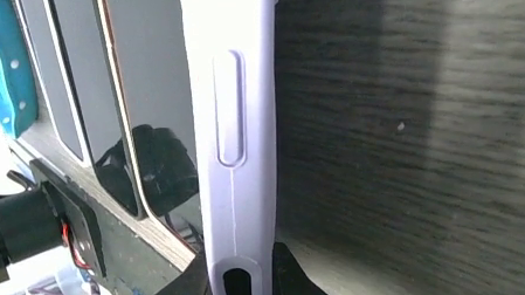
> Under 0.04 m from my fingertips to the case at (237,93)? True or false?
False.
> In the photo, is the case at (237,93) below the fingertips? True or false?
False.
